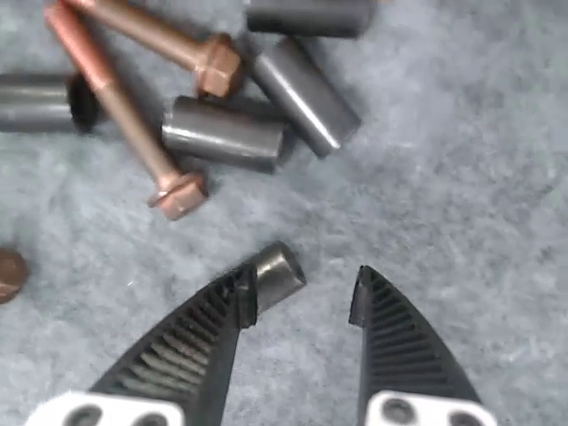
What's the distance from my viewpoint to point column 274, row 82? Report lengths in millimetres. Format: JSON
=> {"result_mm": 117}
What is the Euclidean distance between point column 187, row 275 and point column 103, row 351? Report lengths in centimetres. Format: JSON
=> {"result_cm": 4.4}
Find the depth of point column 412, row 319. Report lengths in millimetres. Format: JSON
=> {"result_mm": 103}
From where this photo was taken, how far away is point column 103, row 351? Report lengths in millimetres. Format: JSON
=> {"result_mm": 150}
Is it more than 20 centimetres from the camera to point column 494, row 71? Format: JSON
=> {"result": false}
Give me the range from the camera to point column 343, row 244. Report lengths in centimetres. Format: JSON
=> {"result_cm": 14.0}
